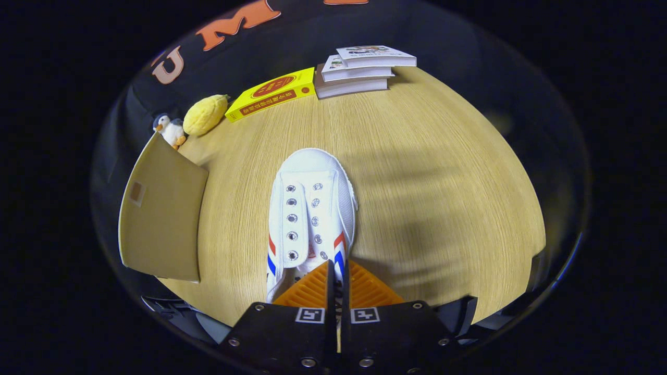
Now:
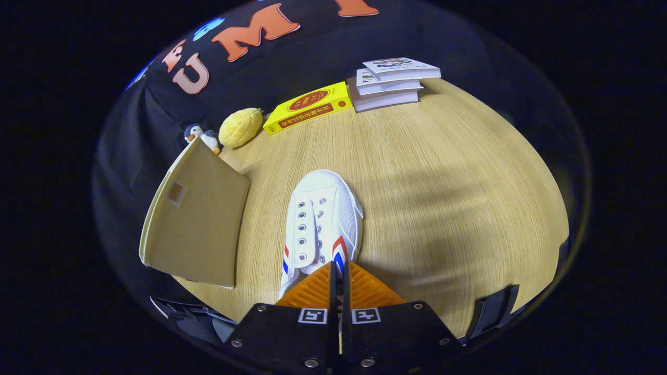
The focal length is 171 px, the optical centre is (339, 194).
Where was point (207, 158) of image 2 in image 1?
[165, 152]
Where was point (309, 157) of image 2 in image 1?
[263, 147]
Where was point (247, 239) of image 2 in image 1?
[205, 234]
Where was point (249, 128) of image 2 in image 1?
[212, 116]
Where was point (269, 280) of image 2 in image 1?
[226, 275]
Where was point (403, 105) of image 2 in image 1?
[369, 93]
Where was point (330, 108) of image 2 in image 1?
[293, 95]
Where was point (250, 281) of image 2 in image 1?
[211, 275]
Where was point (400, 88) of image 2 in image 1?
[368, 75]
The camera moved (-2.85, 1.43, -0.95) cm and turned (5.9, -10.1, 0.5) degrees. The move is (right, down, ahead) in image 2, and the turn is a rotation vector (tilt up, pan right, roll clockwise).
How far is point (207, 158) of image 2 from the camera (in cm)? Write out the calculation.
Same point in image 1: (165, 152)
Lens distortion: too large to triangulate
Depth by eye ≈ 23.4 cm
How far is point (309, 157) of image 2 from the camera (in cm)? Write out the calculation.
Same point in image 1: (263, 147)
Lens distortion: too large to triangulate
Depth by eye ≈ 31.2 cm
